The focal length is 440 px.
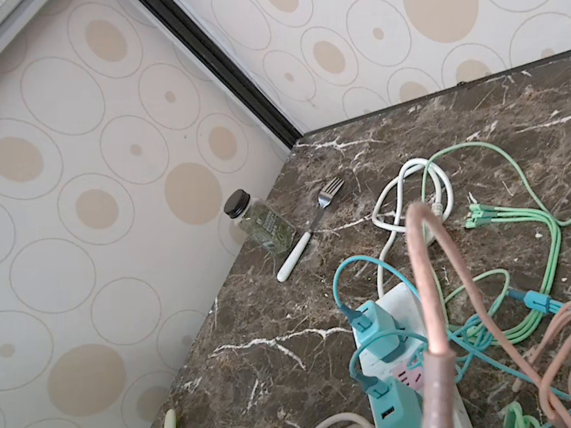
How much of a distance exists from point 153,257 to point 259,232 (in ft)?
0.740

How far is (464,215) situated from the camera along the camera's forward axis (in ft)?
1.561

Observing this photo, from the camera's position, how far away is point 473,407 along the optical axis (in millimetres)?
340

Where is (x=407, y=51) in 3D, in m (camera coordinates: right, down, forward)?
(0.188, -0.228, 0.676)

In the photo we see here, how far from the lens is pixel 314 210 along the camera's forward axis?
0.728 metres

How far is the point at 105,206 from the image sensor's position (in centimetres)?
79.6

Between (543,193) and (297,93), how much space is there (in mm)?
562

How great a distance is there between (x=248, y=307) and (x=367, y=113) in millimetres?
391

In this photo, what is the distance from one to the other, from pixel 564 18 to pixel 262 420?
0.593 metres

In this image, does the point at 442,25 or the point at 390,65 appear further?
the point at 390,65

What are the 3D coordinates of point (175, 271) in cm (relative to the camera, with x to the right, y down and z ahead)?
(-18.5, 10.1, 84.7)

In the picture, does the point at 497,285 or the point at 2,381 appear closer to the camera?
the point at 497,285

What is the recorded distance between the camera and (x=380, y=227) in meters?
0.540

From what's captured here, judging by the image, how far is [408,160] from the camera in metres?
0.613

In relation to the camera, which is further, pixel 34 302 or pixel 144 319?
pixel 144 319

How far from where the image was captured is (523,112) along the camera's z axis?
1.624 ft

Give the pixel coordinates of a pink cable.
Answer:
(432, 325)

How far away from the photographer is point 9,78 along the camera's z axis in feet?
2.450
